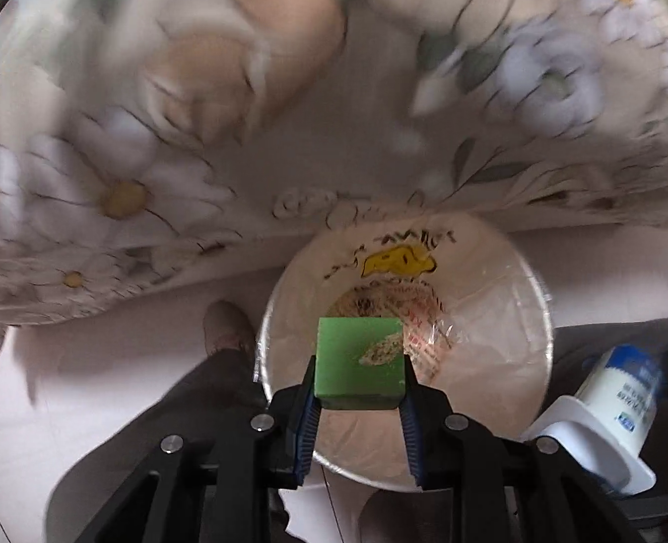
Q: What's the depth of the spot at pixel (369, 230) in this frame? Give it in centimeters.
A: 29.0 centimeters
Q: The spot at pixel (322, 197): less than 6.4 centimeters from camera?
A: no
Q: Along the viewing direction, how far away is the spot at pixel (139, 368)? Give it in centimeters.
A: 51.1 centimeters
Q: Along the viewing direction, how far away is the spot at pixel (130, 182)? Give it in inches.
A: 3.1 inches
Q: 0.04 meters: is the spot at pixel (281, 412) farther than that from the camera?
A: yes
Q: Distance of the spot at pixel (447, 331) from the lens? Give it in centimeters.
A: 41.1 centimeters
